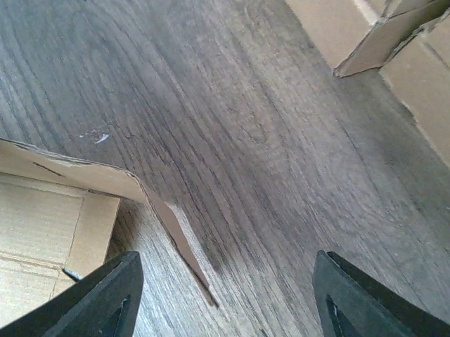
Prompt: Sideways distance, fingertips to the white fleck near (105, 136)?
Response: left: 100 millimeters

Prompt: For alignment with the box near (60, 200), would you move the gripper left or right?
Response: left

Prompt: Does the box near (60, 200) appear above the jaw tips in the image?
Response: yes

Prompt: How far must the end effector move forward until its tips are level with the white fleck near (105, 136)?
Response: 141 millimeters

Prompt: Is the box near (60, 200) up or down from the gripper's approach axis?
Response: down

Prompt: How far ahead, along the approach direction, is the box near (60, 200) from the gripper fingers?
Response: 99 millimeters

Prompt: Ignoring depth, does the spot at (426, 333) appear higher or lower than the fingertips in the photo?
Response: lower

